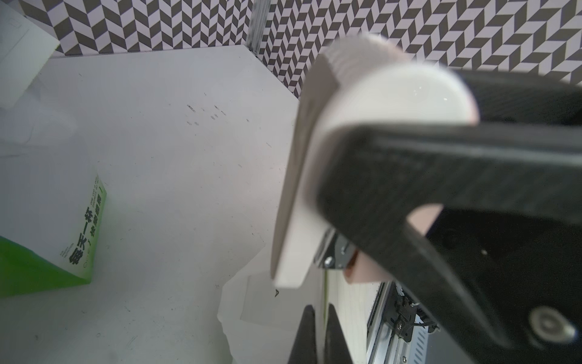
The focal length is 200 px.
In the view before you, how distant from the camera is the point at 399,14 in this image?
0.470 m

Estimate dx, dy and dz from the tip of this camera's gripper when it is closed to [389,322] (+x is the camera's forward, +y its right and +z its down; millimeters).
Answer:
(305, 155, 182)

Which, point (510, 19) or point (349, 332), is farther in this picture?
point (510, 19)

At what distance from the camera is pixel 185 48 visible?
0.521 m

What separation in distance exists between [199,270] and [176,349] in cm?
8.9

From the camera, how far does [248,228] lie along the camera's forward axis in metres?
0.367

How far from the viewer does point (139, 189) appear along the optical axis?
12.40 inches

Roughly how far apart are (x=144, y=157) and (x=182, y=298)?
22.7cm

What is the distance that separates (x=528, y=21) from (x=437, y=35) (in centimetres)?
14.4

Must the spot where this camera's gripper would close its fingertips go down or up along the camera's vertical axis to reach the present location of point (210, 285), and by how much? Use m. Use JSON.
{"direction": "down", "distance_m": 0.074}

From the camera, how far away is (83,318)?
0.227 m

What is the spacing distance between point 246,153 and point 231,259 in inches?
8.54

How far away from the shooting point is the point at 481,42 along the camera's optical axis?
0.426 metres

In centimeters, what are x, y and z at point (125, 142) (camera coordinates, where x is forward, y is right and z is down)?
(33.9, -30.6, -8.3)

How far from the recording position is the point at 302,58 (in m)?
0.638

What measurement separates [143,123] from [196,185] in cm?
14.8

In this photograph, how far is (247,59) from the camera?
0.627 meters

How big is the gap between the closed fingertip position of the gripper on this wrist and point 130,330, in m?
0.274

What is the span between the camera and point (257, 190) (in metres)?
0.414

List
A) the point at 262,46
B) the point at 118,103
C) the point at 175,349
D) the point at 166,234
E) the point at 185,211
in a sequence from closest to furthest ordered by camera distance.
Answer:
the point at 175,349 → the point at 166,234 → the point at 185,211 → the point at 118,103 → the point at 262,46

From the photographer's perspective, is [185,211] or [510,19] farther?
[510,19]

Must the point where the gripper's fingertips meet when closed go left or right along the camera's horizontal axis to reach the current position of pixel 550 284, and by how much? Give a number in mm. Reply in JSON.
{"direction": "right", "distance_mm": 57}

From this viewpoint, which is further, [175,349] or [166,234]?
[166,234]

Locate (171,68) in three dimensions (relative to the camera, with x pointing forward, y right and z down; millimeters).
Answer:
(466, -316, -273)

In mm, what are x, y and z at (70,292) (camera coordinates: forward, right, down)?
(232, -273, 103)

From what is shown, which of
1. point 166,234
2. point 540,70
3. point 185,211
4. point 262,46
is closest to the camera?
point 166,234

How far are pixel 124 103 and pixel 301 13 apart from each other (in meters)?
0.497
